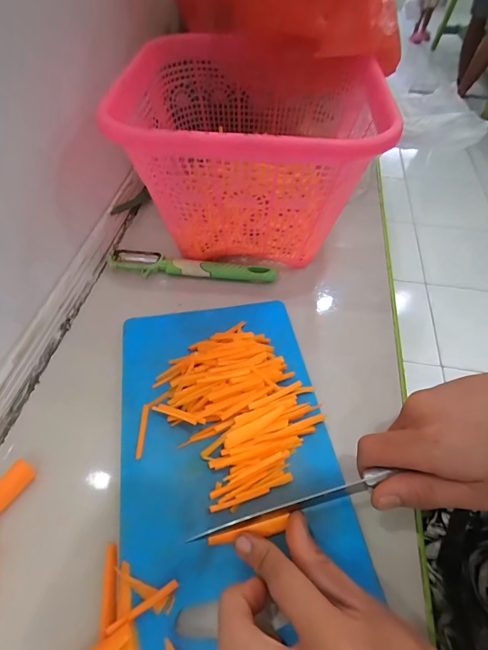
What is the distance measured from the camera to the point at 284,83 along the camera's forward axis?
1.302ft

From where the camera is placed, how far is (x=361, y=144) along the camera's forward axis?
226 millimetres

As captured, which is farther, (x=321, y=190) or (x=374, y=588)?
(x=321, y=190)

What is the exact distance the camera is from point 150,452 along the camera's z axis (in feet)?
0.785

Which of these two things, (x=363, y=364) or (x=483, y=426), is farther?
(x=363, y=364)

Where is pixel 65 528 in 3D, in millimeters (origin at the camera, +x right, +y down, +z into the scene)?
(-117, 134, 222)

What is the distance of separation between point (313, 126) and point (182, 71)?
154 mm

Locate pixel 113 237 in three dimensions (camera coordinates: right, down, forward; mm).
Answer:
(-143, -95, 378)

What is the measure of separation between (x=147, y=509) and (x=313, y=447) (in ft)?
0.392

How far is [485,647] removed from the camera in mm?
231

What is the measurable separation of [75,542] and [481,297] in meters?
1.720

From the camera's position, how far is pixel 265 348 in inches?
11.01

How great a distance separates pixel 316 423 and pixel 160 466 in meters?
0.115

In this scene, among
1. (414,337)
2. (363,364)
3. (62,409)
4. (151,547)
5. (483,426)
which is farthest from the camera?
(414,337)

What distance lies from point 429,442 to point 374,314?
0.174 metres

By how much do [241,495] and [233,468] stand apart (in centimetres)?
1.7

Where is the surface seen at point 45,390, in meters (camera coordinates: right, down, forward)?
(-0.159, 0.053, 0.275)

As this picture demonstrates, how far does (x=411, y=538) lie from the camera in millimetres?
221

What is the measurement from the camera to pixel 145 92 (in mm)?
325

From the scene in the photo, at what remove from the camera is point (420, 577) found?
0.209 meters

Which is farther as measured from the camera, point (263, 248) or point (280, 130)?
point (280, 130)

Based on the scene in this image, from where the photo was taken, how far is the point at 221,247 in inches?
13.40

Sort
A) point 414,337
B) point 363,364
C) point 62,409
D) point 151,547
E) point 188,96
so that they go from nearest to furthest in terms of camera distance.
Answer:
point 151,547
point 62,409
point 363,364
point 188,96
point 414,337
